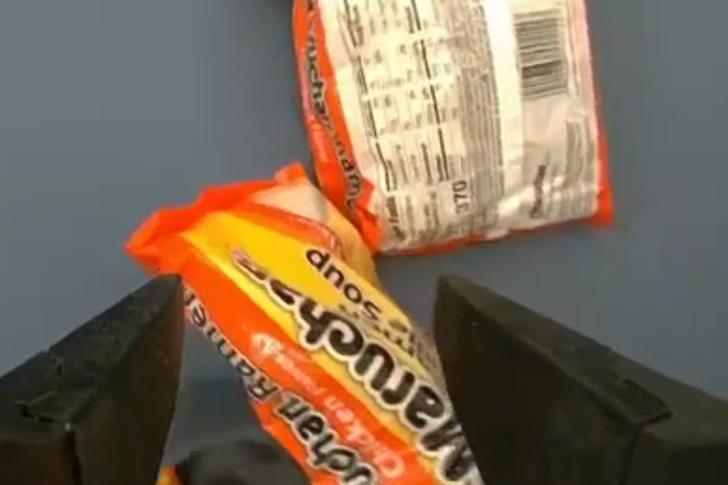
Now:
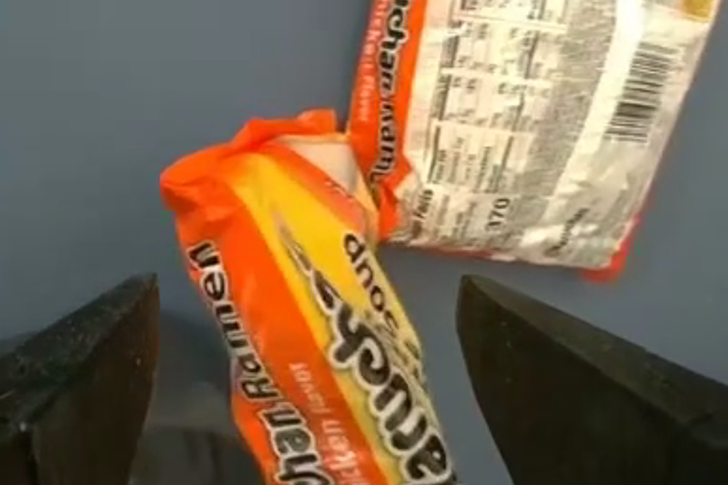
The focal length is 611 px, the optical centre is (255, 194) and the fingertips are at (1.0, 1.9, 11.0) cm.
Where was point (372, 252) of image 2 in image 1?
[342, 260]
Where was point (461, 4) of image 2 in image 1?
[353, 43]
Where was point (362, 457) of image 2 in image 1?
[368, 422]
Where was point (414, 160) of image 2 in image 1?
[372, 177]
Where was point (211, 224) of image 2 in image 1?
[176, 269]
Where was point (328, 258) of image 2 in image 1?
[291, 270]
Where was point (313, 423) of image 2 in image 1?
[318, 405]
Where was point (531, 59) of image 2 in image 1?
[426, 62]
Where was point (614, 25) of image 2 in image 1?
[483, 11]
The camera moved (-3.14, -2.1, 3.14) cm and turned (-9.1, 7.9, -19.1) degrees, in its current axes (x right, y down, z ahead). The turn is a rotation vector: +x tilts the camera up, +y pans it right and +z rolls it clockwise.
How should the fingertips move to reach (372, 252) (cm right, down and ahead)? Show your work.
Match in image 1: (342, 260)
Lens distortion: small
Without the rotation = (342, 260) rotated by (9.1, -7.9, 19.1) degrees = (248, 175)
Shift in x = 248 - 372 = -124 px
Pixels from centre = 248 - 255 = -7 px
Depth = (focal length * move right - pixels from centre * move ahead) / shift = (611 * (-3.14) - (-7) * 3.14) / (-124) = (-1918.54 - (-21.98)) / (-124) = -1896.56 / (-124) = 15.3 cm
Right of the camera = (x - centre x) * depth / focal length = (372 - 255) * 15.3 / 611 = 2.9 cm
Down from the camera = (y - centre y) * depth / focal length = (252 - 194) * 15.3 / 611 = 1.5 cm
Offset = (right, down, depth) - fingertips = (2.9, 1.5, 15.3) - (1.0, 1.9, 11.0) = (1.9, -0.4, 4.3) cm
Would the fingertips close on that exact spot? no
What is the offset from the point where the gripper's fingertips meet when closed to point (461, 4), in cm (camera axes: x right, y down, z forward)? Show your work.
Match in image 1: (353, 43)
Lens distortion: small
Without the rotation = (353, 43) rotated by (9.1, -7.9, 19.1) degrees = (334, -31)
Shift in x = 334 - 461 = -127 px
Pixels from centre = 334 - 255 = 79 px
Depth = (focal length * move right - pixels from centre * move ahead) / shift = (611 * (-3.14) - 79 * 3.14) / (-127) = (-1918.54 - 248.06) / (-127) = -2166.6 / (-127) = 17.1 cm
Right of the camera = (x - centre x) * depth / focal length = (461 - 255) * 17.1 / 611 = 5.8 cm
Down from the camera = (y - centre y) * depth / focal length = (4 - 194) * 17.1 / 611 = -5.3 cm
Offset = (right, down, depth) - fingertips = (5.8, -5.3, 17.1) - (1.0, 1.9, 11.0) = (4.8, -7.2, 6.1) cm
Would the fingertips close on that exact spot? no
